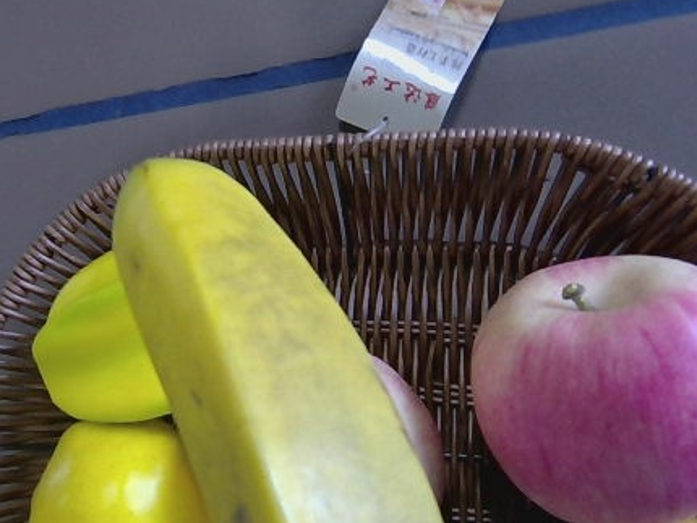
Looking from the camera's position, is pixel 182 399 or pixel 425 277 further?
pixel 425 277

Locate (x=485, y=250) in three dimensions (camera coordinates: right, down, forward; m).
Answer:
(0.052, -0.004, 0.291)

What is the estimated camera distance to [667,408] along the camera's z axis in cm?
20.0

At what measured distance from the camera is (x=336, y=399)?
13.8cm

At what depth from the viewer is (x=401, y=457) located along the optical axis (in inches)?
5.43

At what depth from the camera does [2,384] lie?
0.960 feet

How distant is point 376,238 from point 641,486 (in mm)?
131

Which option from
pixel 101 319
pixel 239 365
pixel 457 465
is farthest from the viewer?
pixel 457 465

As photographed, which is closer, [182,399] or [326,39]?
[182,399]

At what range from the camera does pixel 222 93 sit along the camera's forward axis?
1.074 feet

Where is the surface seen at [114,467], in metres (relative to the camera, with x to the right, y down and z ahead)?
(-0.079, 0.070, 0.246)

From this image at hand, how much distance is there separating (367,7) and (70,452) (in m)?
0.213

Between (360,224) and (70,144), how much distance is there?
0.145 meters

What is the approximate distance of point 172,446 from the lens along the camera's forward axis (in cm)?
25.5

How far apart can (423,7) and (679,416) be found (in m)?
0.190

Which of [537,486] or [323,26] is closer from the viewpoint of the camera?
[537,486]

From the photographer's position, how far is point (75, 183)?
335 mm

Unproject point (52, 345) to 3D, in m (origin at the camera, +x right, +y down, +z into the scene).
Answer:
(-0.106, 0.030, 0.261)

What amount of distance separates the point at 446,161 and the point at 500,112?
0.174 feet

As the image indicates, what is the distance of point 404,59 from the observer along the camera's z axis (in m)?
0.305

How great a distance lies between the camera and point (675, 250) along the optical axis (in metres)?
0.261

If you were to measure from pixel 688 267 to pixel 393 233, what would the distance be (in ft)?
0.340

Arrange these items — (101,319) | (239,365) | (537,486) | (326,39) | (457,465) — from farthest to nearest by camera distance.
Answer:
1. (326,39)
2. (457,465)
3. (101,319)
4. (537,486)
5. (239,365)
